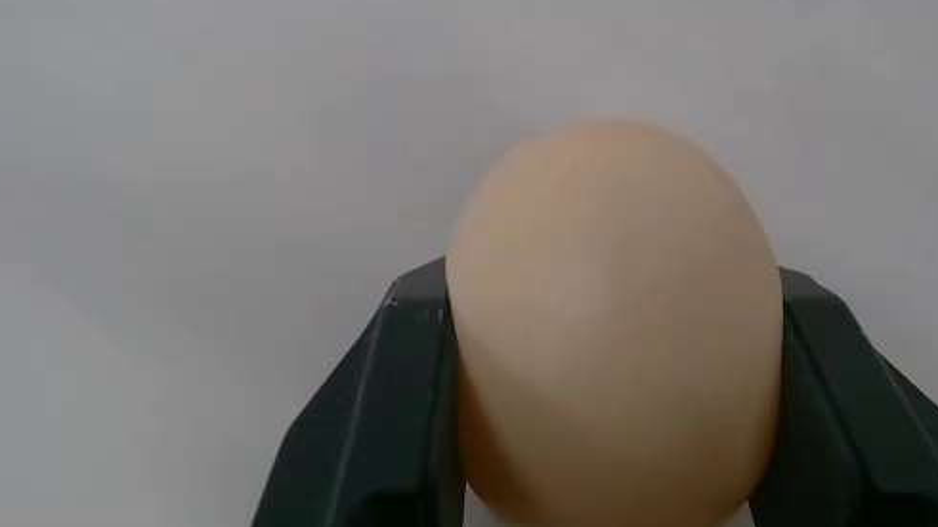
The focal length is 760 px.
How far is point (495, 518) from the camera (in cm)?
7.5
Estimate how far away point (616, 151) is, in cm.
7.4
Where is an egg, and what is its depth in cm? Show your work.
Position in the image: (616, 291)
Edges: (459, 359), (779, 334)
Span in the image = sqrt((779 - 459)**2 + (359 - 334)**2) = 321 px
Physical span ~ 3.0 cm
Distance = focal length * physical span / span in the image = 760 * 3.0 / 321 = 7.1 cm
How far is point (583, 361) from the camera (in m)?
0.066
